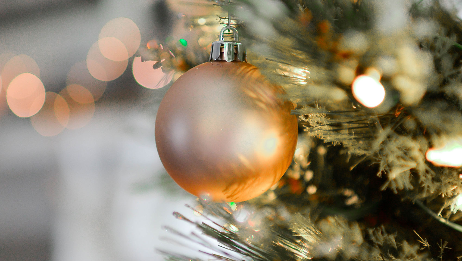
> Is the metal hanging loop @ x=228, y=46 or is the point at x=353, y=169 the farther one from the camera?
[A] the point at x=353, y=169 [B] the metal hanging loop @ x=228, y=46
A
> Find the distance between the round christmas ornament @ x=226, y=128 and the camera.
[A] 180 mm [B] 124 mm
B
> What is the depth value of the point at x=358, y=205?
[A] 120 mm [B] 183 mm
B
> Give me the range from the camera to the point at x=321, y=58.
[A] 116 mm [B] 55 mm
A
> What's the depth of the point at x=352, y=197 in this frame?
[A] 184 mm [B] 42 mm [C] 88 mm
A
